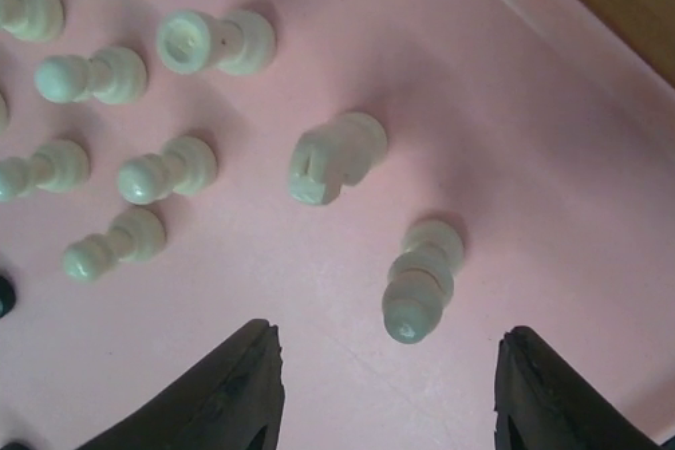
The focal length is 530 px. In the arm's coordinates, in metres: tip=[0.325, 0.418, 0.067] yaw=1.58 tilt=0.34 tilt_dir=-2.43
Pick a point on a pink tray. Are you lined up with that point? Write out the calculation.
Pink tray: at (626, 235)
Going straight down, the gripper lands at: (401, 334)
Offset right in the image: about 0.047 m
Offset up in the image: about 0.011 m
Image right, in the arm's axes = (cos(yaw), sin(yaw)) = (cos(1.58), sin(1.58)) = (-0.009, 1.000)
Image up, in the arm's axes = (-sin(yaw), cos(yaw)) = (-1.000, -0.009)
Move = offset right * image right + offset up * image up = 0.047 * (-0.009, 1.000) + 0.011 * (-1.000, -0.009) = (-0.011, 0.047) m
Target = tip + move = (0.325, 0.418) + (-0.011, 0.047) = (0.314, 0.465) m
Length of the move = sqrt((-0.011)^2 + 0.047^2) = 0.048 m
Lined up (within 0.02 m)? 0.048 >= 0.02, so no
